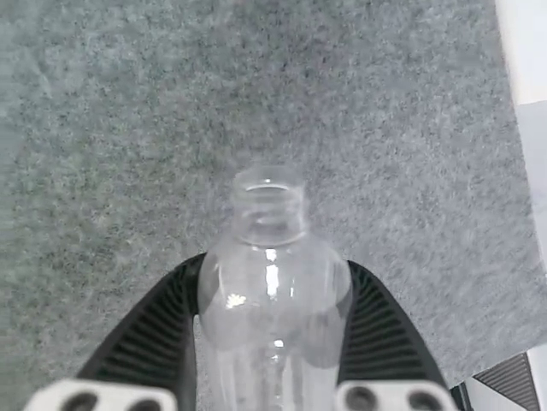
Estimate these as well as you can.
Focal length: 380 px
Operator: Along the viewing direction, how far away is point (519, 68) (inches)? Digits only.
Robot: 12.2
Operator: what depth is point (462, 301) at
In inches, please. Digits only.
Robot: 12.1
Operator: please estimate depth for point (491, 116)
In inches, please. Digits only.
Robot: 12.1
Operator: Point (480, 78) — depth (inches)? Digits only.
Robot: 11.9
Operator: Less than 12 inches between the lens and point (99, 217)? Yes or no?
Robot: yes
